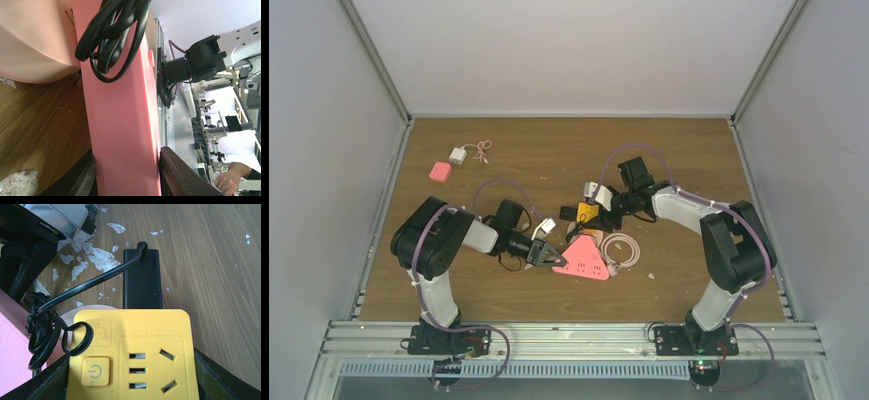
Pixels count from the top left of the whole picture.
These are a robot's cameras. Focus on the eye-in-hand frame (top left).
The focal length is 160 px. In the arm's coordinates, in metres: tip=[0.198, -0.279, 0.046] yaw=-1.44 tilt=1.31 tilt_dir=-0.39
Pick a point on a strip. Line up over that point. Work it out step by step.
Strip: pixel (122, 122)
Spot straight below the gripper: (131, 157)
Gap right in the image ≈ -0.030 m
Gap up in the image ≈ 0.008 m
Image right, in the arm's axes = (cos(yaw), sin(yaw)) = (cos(-1.44), sin(-1.44)) = (0.130, -0.991)
Image up, in the arm's axes = (-sin(yaw), cos(yaw)) = (0.991, 0.130)
Move = gap right × image right + gap up × image up = -0.030 × (0.130, -0.991) + 0.008 × (0.991, 0.130) = (0.004, 0.031) m
Target = tip + move = (0.198, -0.279) + (0.004, 0.031) = (0.202, -0.248) m
Length of the move = √(0.004² + 0.031²) = 0.031 m
Lined up before moving (within 0.02 m)? 0.031 ≥ 0.02, so no
